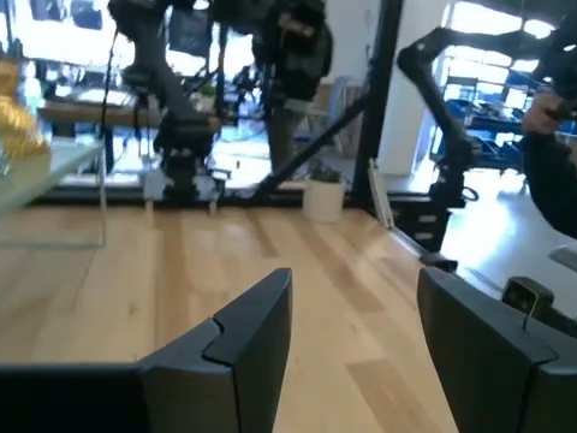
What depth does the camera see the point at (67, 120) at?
179.1 cm
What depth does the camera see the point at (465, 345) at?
7.6 cm
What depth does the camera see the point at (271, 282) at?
9.7 cm
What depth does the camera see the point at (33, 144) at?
43.9 cm
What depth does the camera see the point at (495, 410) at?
6.5 cm
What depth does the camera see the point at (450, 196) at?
90.9 cm
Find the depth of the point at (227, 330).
7.0 cm
